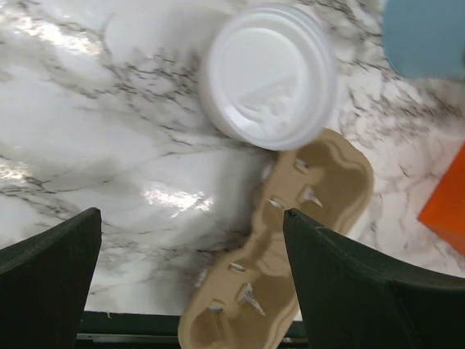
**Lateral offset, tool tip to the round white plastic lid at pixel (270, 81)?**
5.0cm to the right

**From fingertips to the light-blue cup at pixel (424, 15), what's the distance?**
26.0cm

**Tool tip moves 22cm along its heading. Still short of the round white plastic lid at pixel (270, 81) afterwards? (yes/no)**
no

